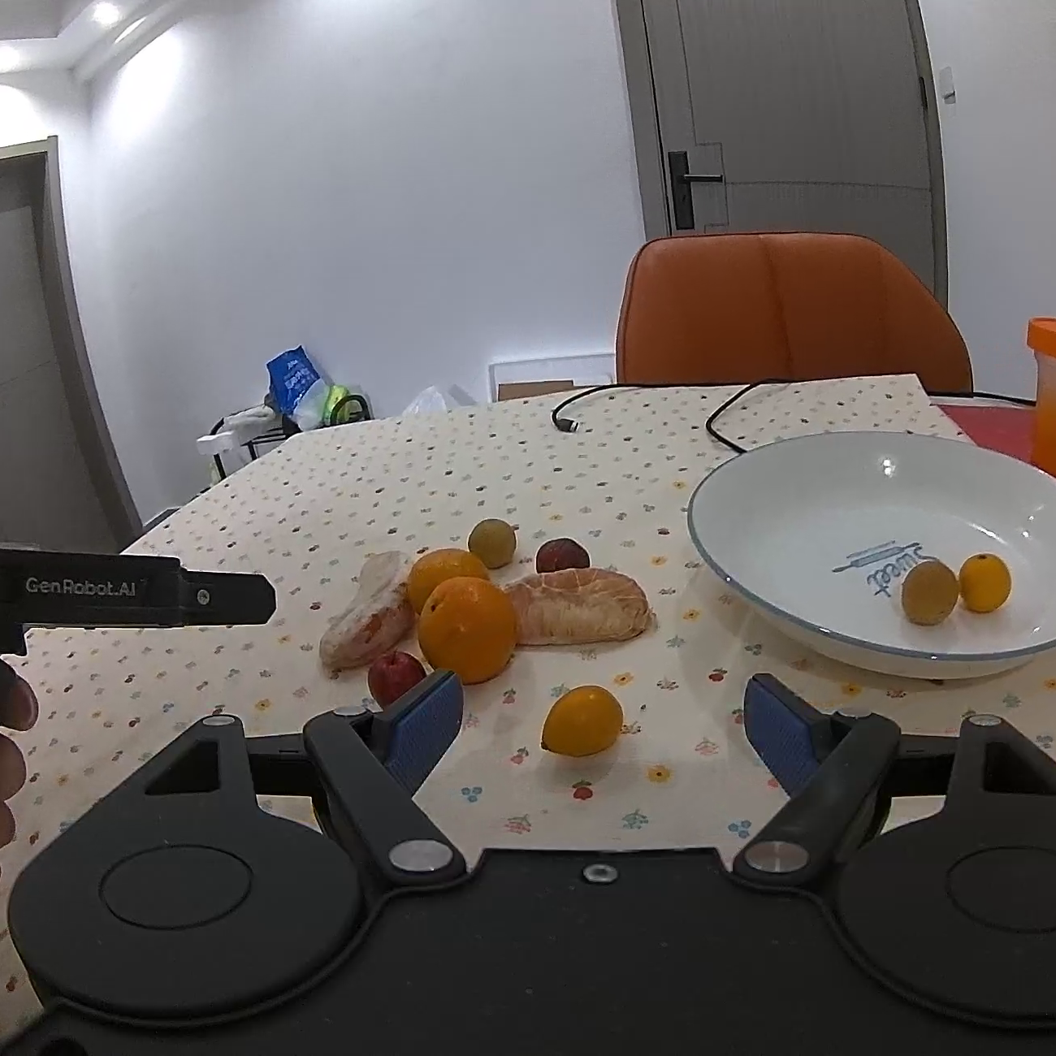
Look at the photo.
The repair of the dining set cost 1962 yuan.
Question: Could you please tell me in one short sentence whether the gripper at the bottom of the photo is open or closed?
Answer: The gripper is open.

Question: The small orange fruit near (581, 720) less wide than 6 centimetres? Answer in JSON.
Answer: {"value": true}

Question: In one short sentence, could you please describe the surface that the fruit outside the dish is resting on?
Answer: It is resting on a table covered with a cream cloth that has a small colourful pattern.

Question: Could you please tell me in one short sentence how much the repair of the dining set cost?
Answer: The repair cost 1962 yuan.

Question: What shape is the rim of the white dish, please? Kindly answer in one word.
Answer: Round

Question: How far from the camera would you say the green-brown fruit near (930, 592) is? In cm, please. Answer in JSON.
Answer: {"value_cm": 21.6}

